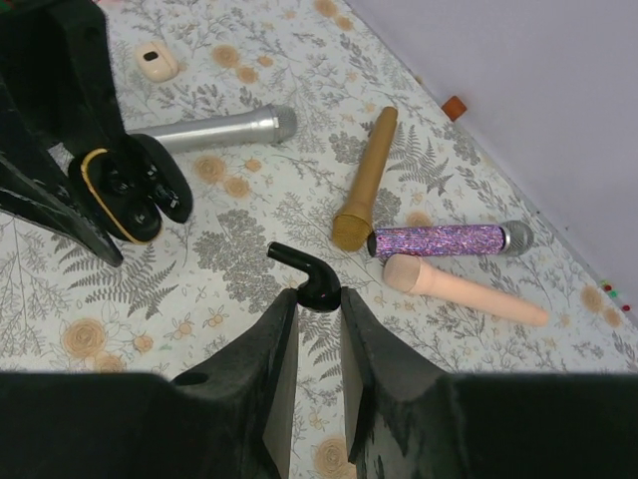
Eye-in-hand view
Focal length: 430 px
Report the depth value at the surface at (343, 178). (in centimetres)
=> Close to 58.8 cm.
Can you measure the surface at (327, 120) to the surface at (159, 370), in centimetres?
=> approx 39.2 cm
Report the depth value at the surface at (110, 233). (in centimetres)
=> Maybe 22.9 cm.
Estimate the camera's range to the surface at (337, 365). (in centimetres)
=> Roughly 49.7 cm from the viewpoint.
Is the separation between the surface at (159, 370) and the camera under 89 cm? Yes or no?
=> yes
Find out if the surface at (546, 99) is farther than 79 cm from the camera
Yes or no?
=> no
